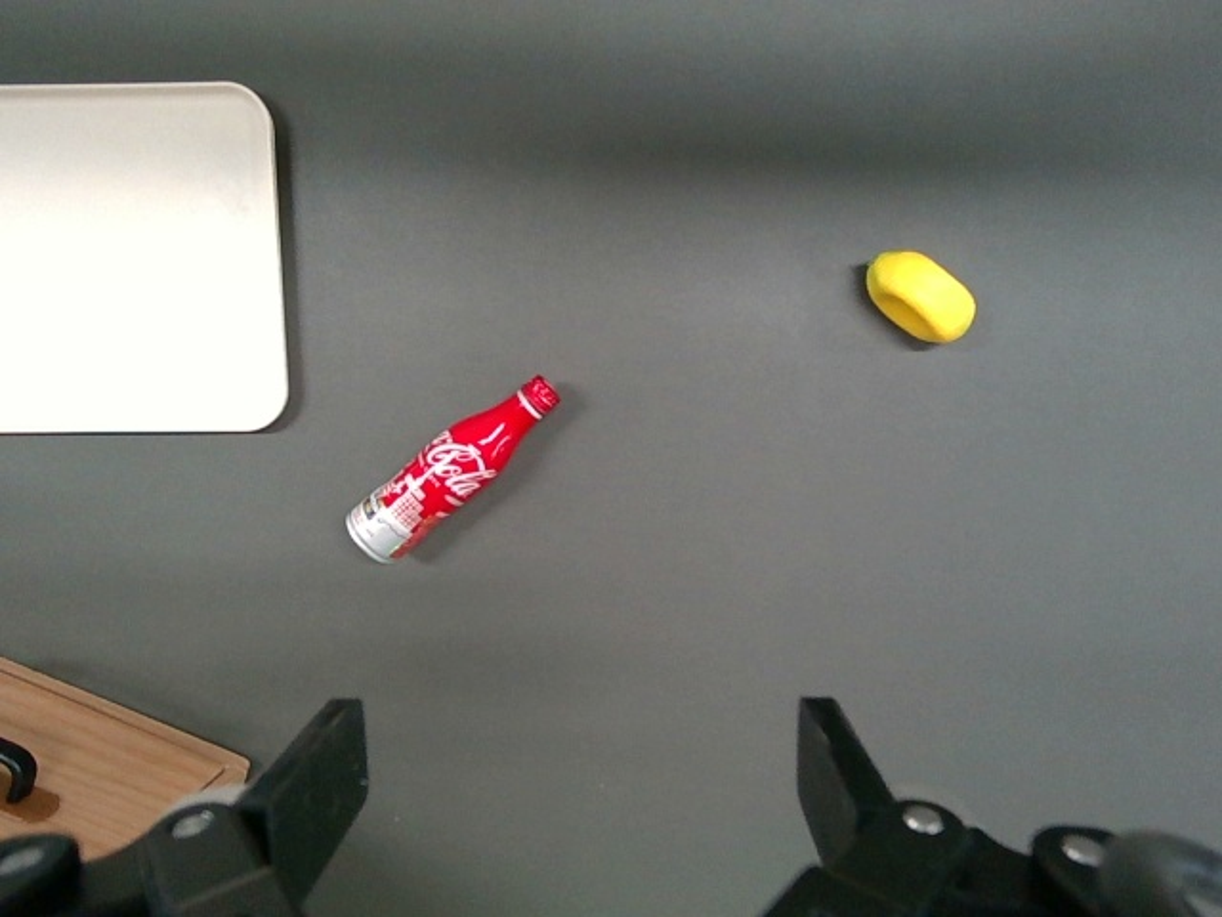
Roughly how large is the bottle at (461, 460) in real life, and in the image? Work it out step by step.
Physical span ≈ 18.6 cm
Endpoints: (361, 547), (548, 386)
Span in pixels = √((548 − 361)² + (547 − 386)²) = 247 px
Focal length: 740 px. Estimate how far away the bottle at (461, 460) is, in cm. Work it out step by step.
Depth = focal length × physical span ÷ span in pixels = 740 × 18.6 ÷ 247 = 55.7 cm
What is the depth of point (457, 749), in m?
0.622
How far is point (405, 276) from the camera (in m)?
0.581
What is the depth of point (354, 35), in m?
0.563
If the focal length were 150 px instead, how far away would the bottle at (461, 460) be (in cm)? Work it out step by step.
Depth = focal length × physical span ÷ span in pixels = 150 × 18.6 ÷ 247 = 11.3 cm
